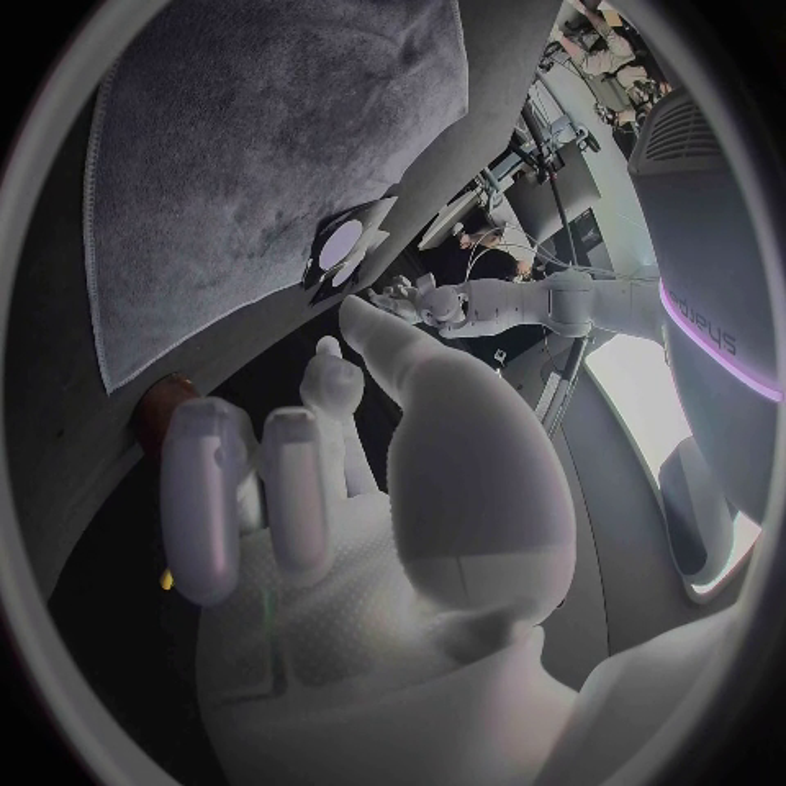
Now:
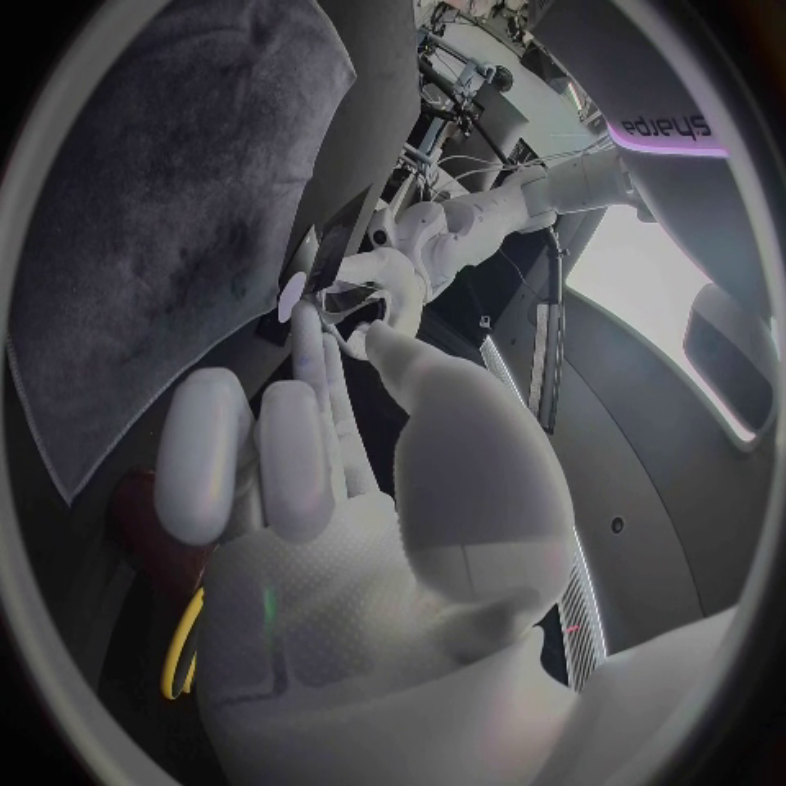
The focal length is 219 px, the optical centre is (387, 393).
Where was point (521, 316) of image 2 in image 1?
[535, 368]
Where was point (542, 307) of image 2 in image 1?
[555, 376]
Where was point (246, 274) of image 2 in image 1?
[318, 244]
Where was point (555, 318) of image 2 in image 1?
[562, 393]
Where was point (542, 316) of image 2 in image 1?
[552, 384]
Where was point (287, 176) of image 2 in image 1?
[380, 176]
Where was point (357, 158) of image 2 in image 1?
[439, 173]
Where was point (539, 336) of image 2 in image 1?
[543, 401]
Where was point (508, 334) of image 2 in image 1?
[517, 378]
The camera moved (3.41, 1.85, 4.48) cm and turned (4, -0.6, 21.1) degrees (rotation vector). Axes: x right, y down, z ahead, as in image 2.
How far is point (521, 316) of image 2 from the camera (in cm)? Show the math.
In image 1: (535, 368)
Lens distortion: too large to triangulate
Estimated depth ≈ 248.4 cm
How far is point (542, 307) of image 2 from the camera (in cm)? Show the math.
In image 1: (555, 376)
Lens distortion: too large to triangulate
Estimated depth ≈ 65.9 cm
